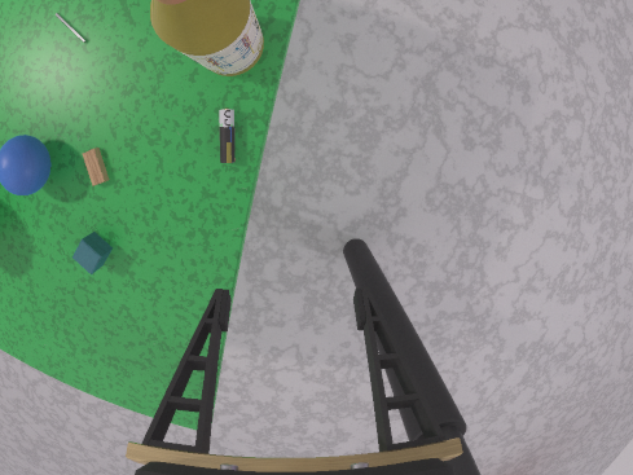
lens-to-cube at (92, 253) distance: 30.8cm
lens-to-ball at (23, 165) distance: 24.7cm
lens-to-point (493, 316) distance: 137.6cm
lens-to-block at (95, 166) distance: 29.7cm
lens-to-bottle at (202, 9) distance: 14.6cm
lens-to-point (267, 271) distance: 122.7cm
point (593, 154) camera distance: 117.0cm
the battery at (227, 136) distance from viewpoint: 29.5cm
